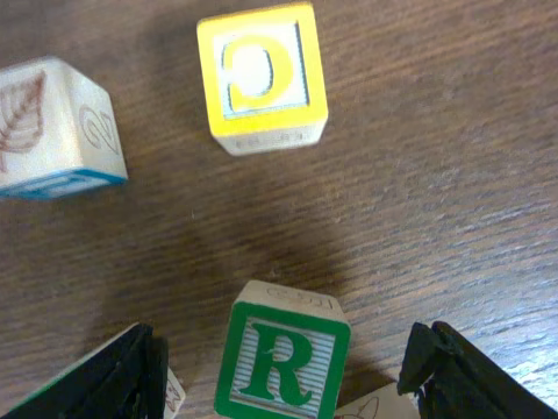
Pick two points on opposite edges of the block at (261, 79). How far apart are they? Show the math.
Real size ≈ 3.1 cm
Opposite edges: (205, 88), (321, 71)
Size in pixels = √((321 - 205)² + (88 - 71)²) = 117 px
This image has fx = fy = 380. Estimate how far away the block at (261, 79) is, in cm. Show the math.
Distance = focal length · real size / size in pixels = 380 · 3.1 / 117 = 10.1 cm
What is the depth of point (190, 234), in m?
0.132
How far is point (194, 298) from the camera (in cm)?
13.1
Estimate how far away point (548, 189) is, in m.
0.125
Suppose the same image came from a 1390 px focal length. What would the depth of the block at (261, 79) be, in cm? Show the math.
Distance = focal length · real size / size in pixels = 1390 · 3.1 / 117 = 36.8 cm
